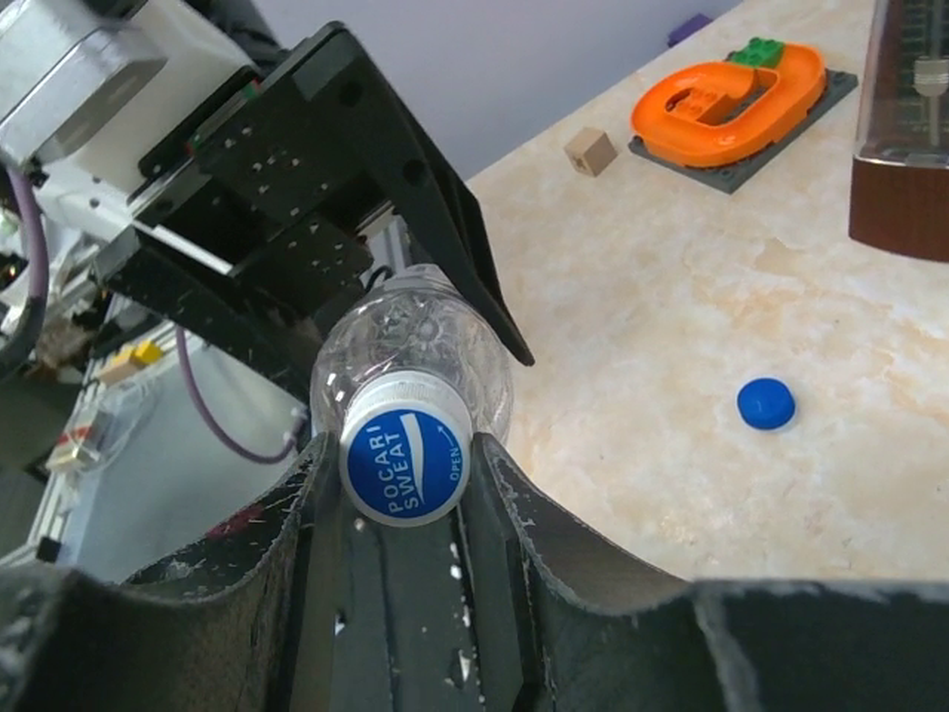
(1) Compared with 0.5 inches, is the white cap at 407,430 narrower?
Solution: No.
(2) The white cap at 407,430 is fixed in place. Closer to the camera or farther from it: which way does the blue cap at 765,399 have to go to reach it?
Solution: Closer.
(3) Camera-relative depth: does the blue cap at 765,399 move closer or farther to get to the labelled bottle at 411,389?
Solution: Closer.
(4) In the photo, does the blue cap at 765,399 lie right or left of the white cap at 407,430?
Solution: Right.
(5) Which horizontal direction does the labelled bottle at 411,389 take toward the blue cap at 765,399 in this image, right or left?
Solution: Right.
